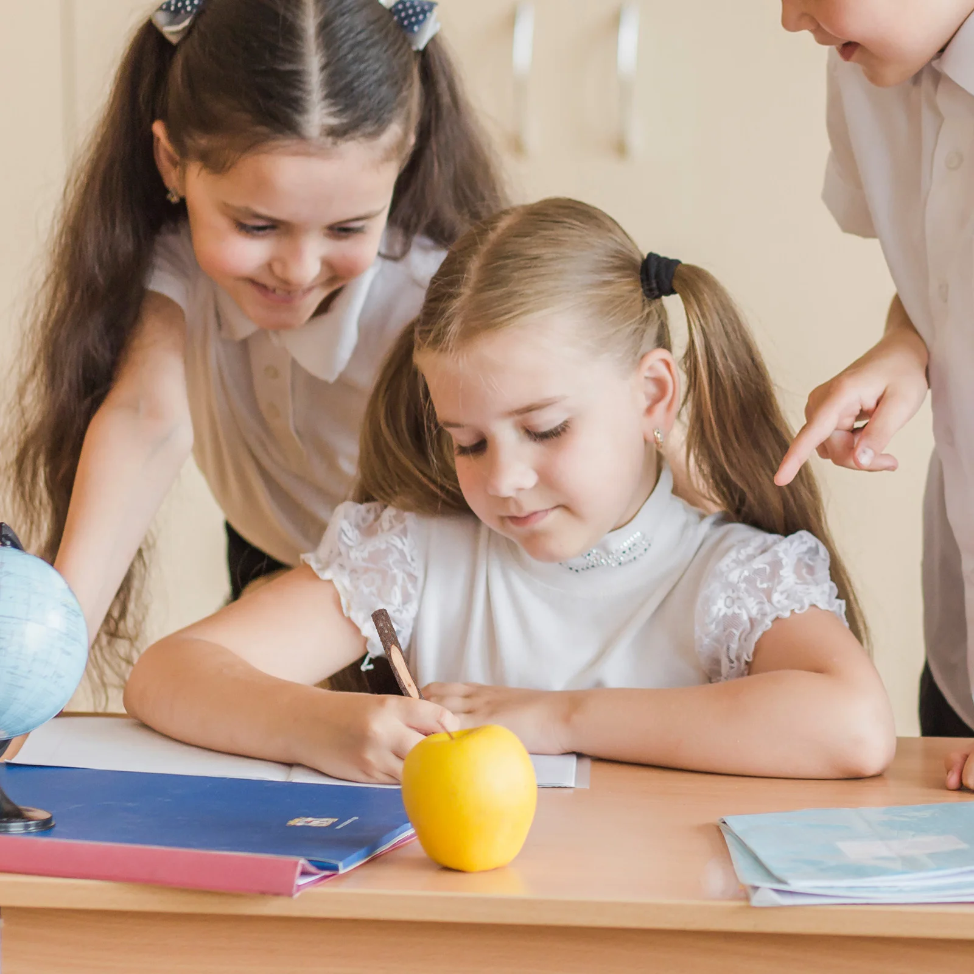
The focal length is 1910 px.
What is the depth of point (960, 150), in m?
1.240
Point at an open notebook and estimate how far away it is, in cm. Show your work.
Pixel: (189, 759)
Edge pixels: (25, 743), (587, 778)
Apparent span = sqrt((587 - 25)^2 + (778 - 743)^2) = 563 px
True span: about 34.4 cm
Depth = focal length * true span / apparent span = 1910 * 34.4 / 563 = 116.7 cm
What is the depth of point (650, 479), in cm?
136.5
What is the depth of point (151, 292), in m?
1.465
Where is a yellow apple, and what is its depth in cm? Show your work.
Pixel: (470, 796)
Edge pixels: (465, 732), (476, 872)
Apparent span = sqrt((476 - 465)^2 + (872 - 732)^2) = 140 px
True span: about 7.3 cm
Depth = focal length * true span / apparent span = 1910 * 7.3 / 140 = 99.6 cm
